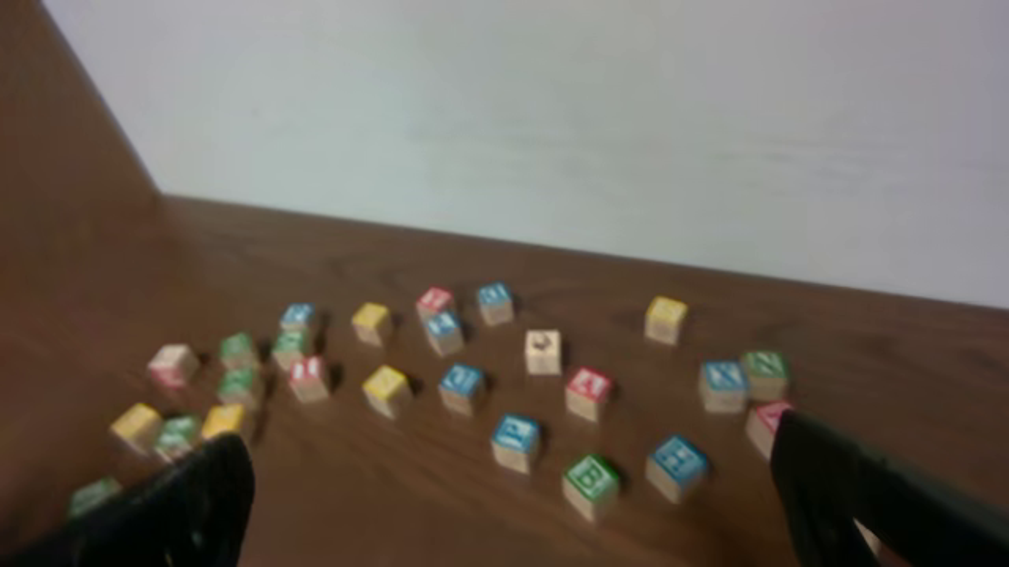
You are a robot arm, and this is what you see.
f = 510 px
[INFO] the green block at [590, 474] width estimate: 1 inch.
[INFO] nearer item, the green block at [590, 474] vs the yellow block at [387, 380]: The green block.
